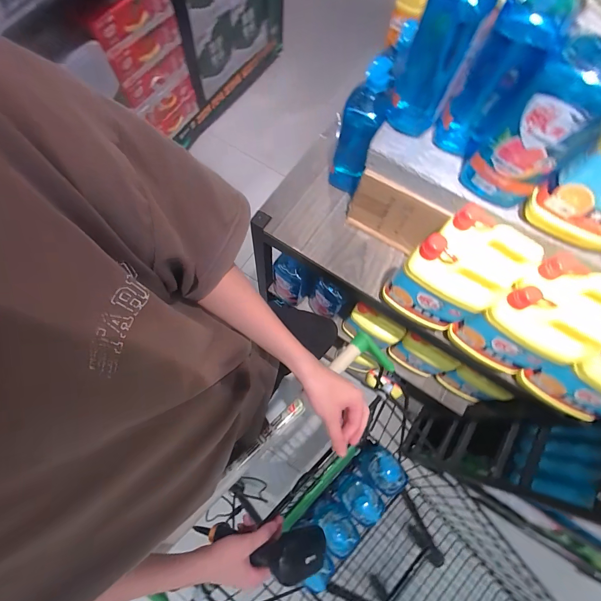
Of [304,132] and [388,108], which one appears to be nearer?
[388,108]

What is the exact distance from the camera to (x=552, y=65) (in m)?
0.400

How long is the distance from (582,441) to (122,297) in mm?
893

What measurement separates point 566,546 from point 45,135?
55.21 inches

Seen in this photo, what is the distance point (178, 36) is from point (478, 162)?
1.441 m

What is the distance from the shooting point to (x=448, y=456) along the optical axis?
3.467 ft

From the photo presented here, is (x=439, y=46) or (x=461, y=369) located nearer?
(x=439, y=46)

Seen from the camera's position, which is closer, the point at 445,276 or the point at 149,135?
the point at 149,135

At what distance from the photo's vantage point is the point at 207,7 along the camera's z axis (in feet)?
4.619

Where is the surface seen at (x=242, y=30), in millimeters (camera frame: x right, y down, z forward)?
(-296, -1342, 1635)

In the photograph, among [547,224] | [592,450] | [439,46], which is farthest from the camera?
[592,450]

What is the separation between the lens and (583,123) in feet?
1.331

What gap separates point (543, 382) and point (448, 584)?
2.159ft

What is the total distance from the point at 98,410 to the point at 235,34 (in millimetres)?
1941

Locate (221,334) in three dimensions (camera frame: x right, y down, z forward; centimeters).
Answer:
(-10.7, 4.6, 43.0)

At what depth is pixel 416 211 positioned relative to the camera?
0.632 metres

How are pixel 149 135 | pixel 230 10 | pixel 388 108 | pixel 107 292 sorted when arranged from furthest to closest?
pixel 230 10 → pixel 388 108 → pixel 149 135 → pixel 107 292

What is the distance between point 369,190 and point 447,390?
666 millimetres

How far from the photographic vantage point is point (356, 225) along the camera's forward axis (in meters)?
0.754

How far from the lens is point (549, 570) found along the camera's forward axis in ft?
4.378

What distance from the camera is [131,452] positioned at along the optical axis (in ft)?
0.925

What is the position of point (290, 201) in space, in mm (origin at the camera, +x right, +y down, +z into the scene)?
(-27, -233, 773)

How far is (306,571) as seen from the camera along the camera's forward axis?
0.443 metres
